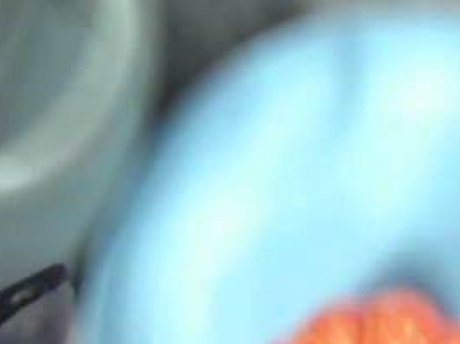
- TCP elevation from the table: 140 mm
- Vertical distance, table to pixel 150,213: 17 mm
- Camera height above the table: 275 mm
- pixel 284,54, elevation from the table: 24 mm
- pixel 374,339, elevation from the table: 58 mm
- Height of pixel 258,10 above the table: 0 mm
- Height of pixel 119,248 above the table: 20 mm
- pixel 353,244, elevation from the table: 0 mm
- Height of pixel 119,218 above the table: 24 mm
